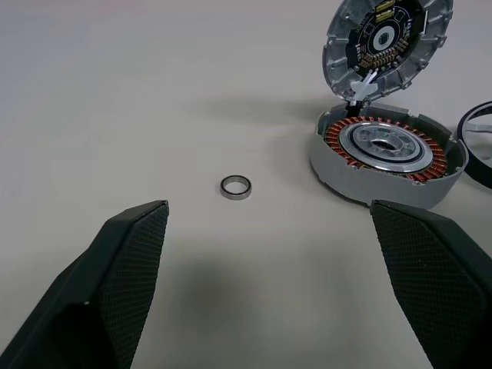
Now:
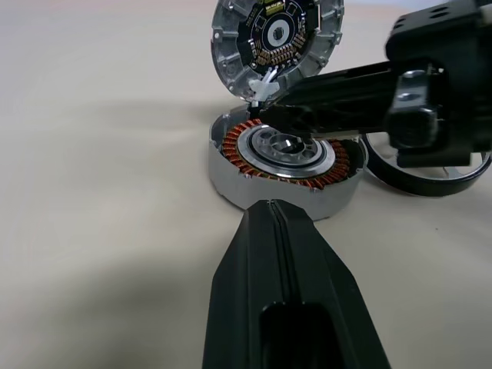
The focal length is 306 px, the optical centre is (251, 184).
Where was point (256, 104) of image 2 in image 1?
[354, 103]
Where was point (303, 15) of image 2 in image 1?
[409, 21]
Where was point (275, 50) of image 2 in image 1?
[378, 54]
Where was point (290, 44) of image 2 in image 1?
[392, 48]
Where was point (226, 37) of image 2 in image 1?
[338, 43]
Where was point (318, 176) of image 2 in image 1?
[417, 171]
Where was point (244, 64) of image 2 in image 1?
[348, 66]
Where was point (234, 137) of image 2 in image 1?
[335, 133]
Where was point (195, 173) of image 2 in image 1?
[296, 163]
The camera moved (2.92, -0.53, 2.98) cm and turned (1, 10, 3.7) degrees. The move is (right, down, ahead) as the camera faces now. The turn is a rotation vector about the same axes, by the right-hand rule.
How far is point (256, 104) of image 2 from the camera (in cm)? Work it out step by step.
Same point in image 1: (354, 103)
Lens distortion: small
With the camera's turn undone = (354, 103) rotated by (-1, -10, -3.7) degrees = (292, 107)
Parallax in x = 292 - 256 = 36 px
Pixels from centre = 292 - 251 = 41 px
Depth = (focal length × move right - pixels from centre × move ahead) / parallax = (306 × 2.92 - 41 × 2.98) / 36 = (893.52 - 122.18) / 36 = 771.34 / 36 = 21.4 cm
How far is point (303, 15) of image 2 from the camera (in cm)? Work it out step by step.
Same point in image 1: (409, 21)
Lens distortion: small
With the camera's turn undone = (409, 21) rotated by (-1, -10, -3.7) degrees = (336, 31)
Parallax in x = 336 - 303 = 33 px
Pixels from centre = 336 - 251 = 85 px
Depth = (focal length × move right - pixels from centre × move ahead) / parallax = (306 × 2.92 - 85 × 2.98) / 33 = (893.52 - 253.3) / 33 = 640.22 / 33 = 19.4 cm
